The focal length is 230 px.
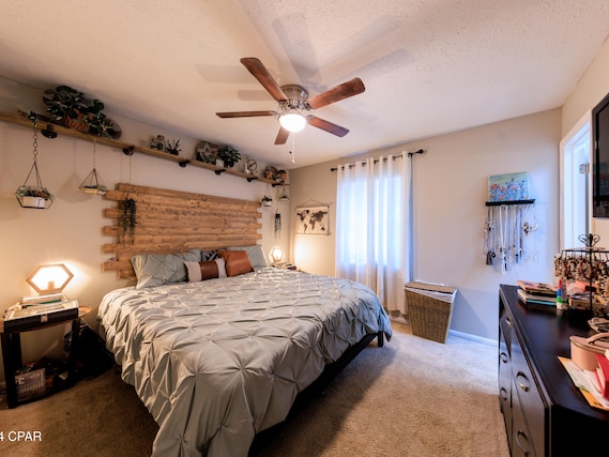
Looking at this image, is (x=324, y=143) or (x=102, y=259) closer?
(x=102, y=259)

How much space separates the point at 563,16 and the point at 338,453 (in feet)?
9.64

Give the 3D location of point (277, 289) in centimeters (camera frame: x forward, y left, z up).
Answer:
(254, 29, -66)

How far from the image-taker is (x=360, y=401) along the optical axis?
184cm

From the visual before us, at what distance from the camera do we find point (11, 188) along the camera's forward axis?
6.88 feet

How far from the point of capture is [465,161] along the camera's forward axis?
9.48 ft

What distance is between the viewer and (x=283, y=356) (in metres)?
1.42

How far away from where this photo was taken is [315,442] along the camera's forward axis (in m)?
1.50

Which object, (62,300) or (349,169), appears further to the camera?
(349,169)

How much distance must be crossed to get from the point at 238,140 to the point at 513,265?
3.80 metres

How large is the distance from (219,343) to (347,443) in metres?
1.05

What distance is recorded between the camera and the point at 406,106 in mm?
2377

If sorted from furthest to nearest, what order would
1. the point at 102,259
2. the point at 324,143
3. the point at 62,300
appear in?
1. the point at 324,143
2. the point at 102,259
3. the point at 62,300

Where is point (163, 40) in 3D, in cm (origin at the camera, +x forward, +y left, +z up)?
(161, 96, 128)

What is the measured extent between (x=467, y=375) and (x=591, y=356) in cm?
183

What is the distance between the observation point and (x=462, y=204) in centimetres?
291

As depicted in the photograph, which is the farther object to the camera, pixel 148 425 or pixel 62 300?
pixel 62 300

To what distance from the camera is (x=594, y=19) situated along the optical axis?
1.37 meters

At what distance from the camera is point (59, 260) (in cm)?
234

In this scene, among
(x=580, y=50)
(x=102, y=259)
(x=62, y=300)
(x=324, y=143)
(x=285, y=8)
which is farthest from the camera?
(x=324, y=143)

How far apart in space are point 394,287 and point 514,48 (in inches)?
110

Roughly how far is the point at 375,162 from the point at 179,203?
2929 mm

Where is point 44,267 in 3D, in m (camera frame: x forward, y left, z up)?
(2.21, 2.40, -0.36)
